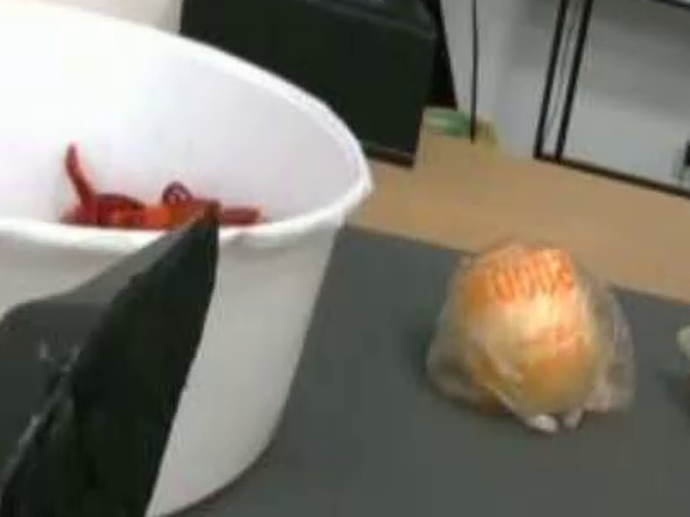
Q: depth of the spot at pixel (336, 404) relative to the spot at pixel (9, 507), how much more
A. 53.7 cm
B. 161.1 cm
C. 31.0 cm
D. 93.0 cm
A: C. 31.0 cm
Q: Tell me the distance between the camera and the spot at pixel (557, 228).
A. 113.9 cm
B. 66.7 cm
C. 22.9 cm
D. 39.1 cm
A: B. 66.7 cm
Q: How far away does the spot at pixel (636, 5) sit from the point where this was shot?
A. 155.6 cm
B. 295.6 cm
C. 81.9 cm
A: B. 295.6 cm
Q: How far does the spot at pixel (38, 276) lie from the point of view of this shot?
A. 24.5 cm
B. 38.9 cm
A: A. 24.5 cm
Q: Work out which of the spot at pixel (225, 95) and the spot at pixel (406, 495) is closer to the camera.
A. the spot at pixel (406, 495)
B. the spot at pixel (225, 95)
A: A. the spot at pixel (406, 495)
